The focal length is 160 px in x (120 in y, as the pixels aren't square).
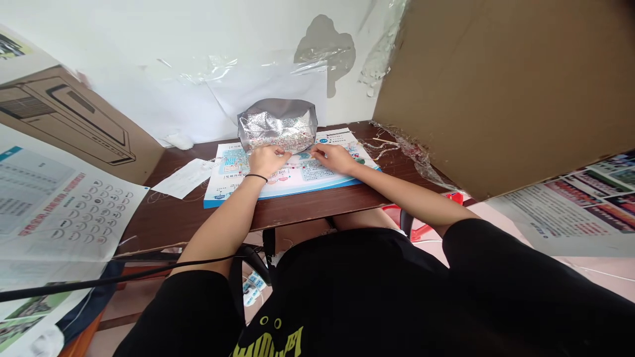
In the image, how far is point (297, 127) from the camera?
0.475 m

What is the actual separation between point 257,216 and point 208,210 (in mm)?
115

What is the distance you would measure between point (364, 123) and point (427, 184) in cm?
33.9

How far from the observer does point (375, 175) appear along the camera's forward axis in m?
0.326

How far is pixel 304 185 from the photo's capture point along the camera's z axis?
372 millimetres

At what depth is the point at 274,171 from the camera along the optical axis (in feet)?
1.197

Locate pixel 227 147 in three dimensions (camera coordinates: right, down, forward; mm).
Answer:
(-267, -128, 479)

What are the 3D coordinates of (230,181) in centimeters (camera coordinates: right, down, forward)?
(-21.0, 0.8, 39.2)

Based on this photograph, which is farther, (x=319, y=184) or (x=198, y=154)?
(x=198, y=154)

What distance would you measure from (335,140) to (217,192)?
0.372 m

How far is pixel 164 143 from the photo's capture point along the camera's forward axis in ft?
1.517

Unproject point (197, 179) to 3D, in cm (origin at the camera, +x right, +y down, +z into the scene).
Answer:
(-30.0, 0.2, 40.3)

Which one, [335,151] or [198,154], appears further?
[198,154]

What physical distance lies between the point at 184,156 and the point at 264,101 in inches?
14.14

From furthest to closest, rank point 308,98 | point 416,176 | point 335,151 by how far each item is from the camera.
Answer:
point 308,98, point 416,176, point 335,151

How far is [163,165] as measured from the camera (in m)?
0.466

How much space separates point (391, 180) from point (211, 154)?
0.529 meters

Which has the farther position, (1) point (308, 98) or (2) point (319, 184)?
(1) point (308, 98)

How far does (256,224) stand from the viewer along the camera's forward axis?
1.033 ft

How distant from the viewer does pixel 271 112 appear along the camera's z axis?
0.418m

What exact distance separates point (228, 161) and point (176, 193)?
156mm

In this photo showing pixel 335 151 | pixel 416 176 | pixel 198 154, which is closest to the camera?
pixel 335 151

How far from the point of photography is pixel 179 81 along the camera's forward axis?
0.358 metres
